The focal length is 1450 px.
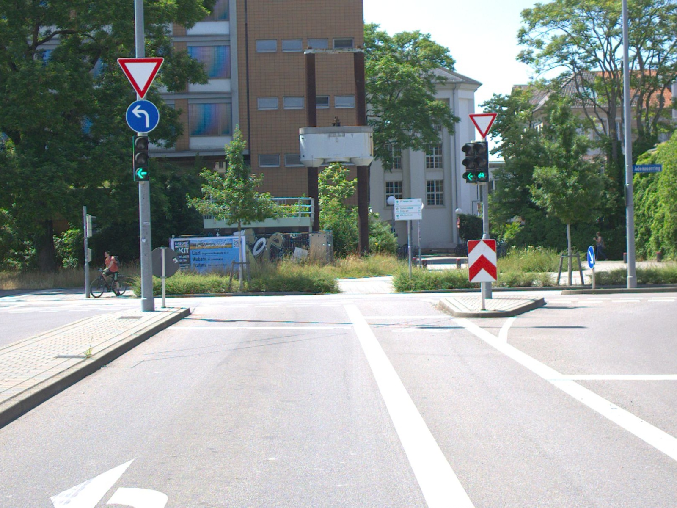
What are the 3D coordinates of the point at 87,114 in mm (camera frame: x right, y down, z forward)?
(-13038, -7194, 75371)

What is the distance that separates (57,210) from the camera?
63578 mm

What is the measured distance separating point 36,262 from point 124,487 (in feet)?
203

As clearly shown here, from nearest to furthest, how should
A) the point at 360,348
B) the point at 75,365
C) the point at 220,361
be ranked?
the point at 75,365
the point at 220,361
the point at 360,348

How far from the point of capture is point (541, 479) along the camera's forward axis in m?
9.16

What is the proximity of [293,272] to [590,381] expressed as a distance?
47.0 metres

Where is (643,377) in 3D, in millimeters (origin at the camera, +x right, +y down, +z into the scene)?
(3310, 1328, 15735)

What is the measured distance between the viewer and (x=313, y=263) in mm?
63694

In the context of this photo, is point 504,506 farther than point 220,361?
No

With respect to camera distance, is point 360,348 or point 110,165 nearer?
point 360,348

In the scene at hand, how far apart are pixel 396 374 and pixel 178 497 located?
7.65 metres

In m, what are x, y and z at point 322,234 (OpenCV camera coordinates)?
(-0.73, -0.88, 64.74)

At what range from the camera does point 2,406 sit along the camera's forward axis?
11.8 m

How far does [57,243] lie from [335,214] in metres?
14.9

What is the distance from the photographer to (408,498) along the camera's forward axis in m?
8.40

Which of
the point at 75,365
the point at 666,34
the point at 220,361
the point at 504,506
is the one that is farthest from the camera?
the point at 666,34

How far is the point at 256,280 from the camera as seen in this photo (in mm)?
54495

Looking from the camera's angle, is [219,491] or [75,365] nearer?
[219,491]

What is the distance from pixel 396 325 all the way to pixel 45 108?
138 feet

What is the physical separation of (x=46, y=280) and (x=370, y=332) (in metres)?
43.6

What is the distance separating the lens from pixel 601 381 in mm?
15171

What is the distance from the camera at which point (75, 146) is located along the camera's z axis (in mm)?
65019

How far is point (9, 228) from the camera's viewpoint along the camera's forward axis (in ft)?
209
